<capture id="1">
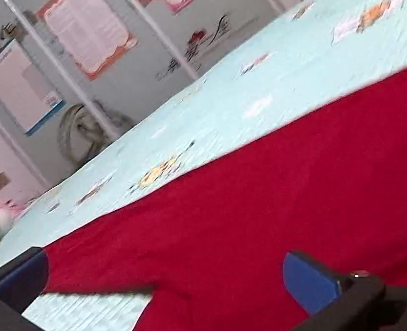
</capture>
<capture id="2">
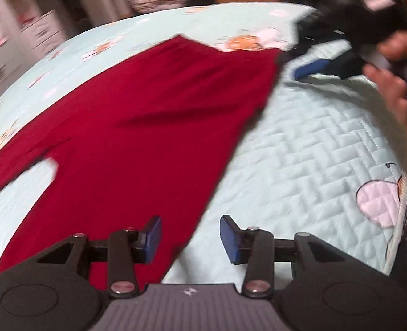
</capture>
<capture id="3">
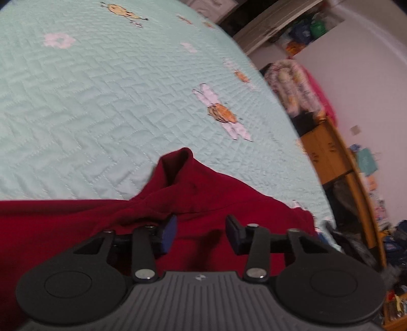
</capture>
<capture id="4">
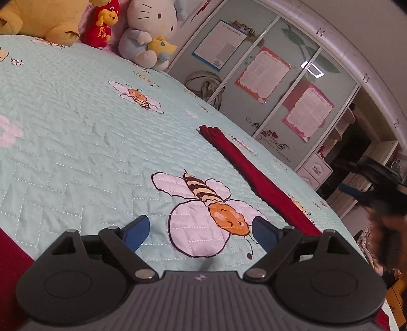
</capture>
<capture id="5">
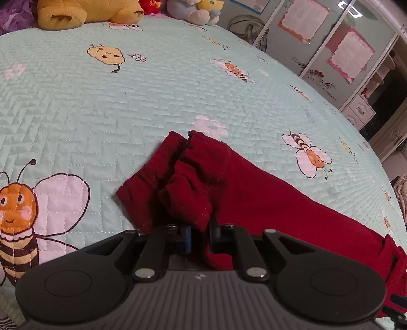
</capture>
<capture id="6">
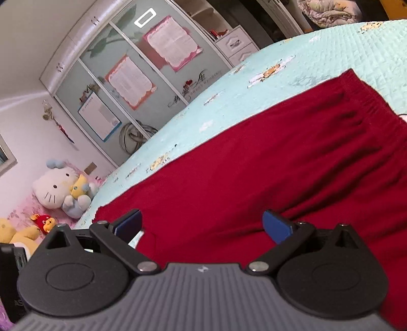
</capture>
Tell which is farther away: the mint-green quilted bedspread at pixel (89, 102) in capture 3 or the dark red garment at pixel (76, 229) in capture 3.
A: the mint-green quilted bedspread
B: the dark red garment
A

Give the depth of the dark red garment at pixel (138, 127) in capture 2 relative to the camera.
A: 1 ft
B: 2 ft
A

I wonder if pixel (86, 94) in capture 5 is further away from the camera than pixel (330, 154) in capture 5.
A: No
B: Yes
A

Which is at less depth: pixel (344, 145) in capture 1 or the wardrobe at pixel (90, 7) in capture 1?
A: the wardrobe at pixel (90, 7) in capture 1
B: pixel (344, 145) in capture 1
B

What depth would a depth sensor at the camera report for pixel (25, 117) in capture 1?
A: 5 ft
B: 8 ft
B

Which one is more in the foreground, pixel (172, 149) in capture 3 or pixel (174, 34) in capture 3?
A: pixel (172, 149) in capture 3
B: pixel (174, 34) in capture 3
A

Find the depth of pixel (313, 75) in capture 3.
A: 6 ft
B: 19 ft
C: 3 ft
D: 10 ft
A

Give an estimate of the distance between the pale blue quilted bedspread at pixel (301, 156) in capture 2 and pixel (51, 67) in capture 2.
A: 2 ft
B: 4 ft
B

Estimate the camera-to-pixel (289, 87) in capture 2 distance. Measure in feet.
1 ft.

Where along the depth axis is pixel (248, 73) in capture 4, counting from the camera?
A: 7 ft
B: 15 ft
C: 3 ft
A

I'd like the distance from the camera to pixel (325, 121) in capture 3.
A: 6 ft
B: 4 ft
B

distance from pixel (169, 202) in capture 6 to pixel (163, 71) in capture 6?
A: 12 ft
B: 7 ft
B

